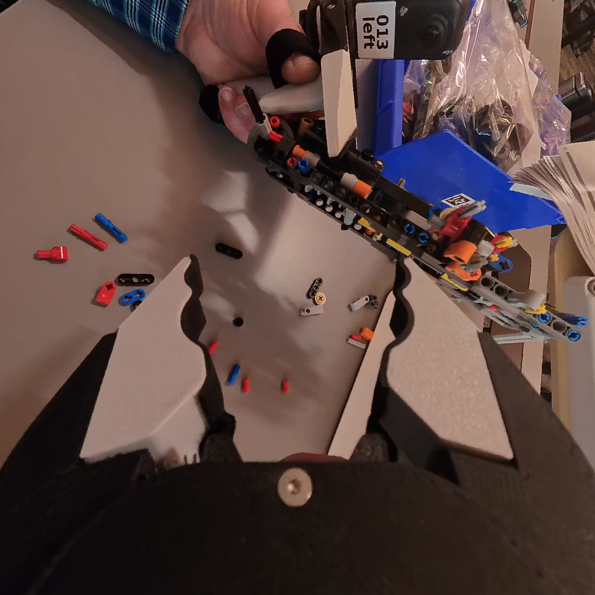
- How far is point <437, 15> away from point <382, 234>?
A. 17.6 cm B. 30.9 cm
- A
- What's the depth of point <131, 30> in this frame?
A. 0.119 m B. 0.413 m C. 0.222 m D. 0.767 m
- C
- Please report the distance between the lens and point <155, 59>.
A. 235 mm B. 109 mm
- A
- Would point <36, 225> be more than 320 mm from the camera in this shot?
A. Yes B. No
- B
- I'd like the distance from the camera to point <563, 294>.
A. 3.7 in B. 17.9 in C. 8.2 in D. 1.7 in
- C
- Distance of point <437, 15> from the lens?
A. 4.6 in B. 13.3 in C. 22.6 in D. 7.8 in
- D
